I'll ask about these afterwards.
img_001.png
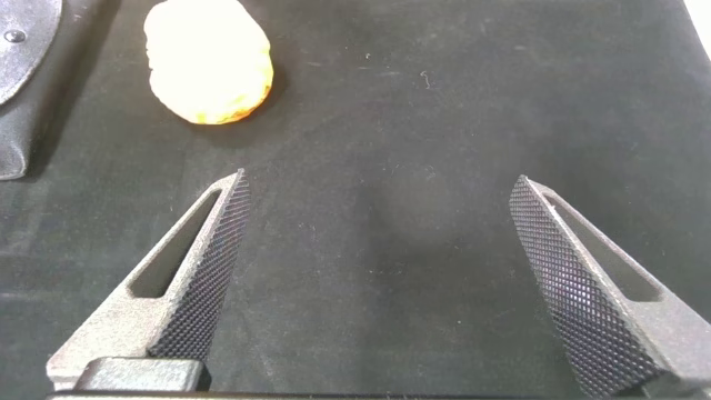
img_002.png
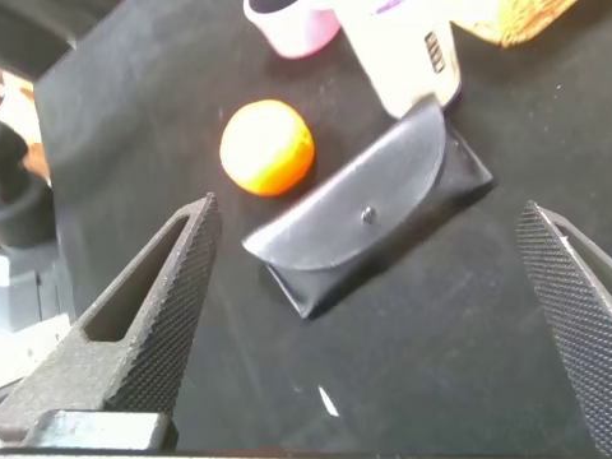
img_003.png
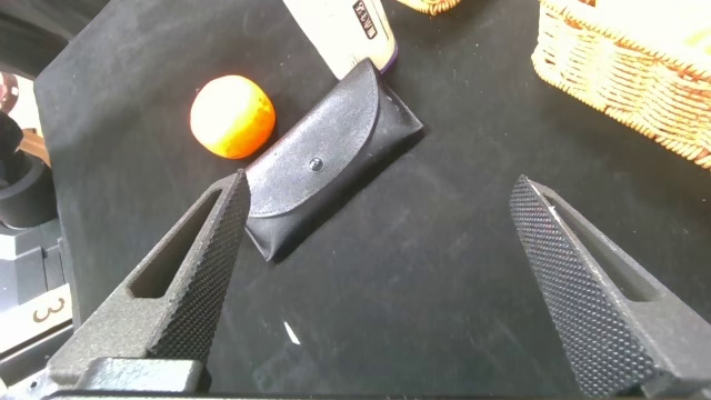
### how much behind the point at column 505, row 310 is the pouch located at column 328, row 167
Around 0.058 metres.

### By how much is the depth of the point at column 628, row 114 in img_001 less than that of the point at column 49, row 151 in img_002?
0.377 metres.

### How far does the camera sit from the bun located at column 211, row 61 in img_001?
Around 0.200 metres.

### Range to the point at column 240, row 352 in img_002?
Around 0.313 metres.

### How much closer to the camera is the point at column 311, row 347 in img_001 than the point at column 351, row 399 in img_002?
0.079 metres.

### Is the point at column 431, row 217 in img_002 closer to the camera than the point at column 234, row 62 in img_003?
Yes.

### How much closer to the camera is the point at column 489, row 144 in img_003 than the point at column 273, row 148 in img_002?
0.067 metres.

